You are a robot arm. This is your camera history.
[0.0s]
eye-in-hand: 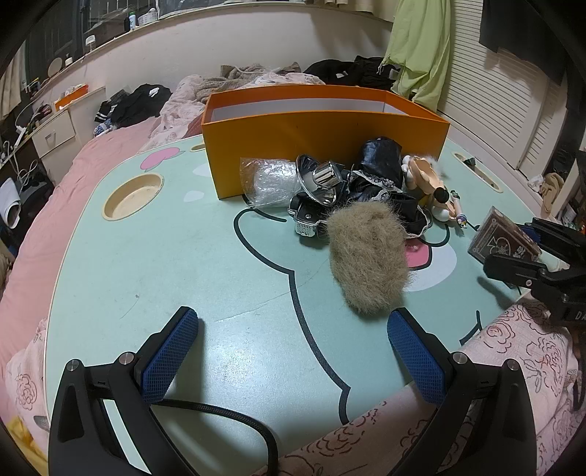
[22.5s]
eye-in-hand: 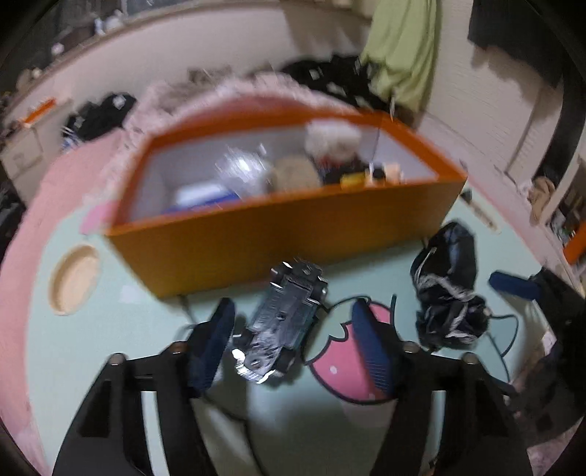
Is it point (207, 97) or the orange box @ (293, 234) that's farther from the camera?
Point (207, 97).

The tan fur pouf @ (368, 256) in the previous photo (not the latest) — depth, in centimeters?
9.9 cm.

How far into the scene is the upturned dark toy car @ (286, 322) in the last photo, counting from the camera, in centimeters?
10.2 cm.

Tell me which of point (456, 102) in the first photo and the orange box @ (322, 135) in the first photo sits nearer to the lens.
The orange box @ (322, 135) in the first photo.

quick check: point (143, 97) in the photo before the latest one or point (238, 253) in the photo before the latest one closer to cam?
Point (238, 253) in the photo before the latest one.

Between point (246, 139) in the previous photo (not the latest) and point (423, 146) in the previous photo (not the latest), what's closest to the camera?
Point (246, 139) in the previous photo (not the latest).

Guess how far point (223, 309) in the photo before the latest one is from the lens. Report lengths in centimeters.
11.4 cm.

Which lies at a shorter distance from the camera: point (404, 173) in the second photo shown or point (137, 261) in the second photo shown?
Point (137, 261) in the second photo shown.

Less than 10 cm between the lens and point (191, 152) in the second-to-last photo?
Nope.

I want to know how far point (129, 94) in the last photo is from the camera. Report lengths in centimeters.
70.8 cm.

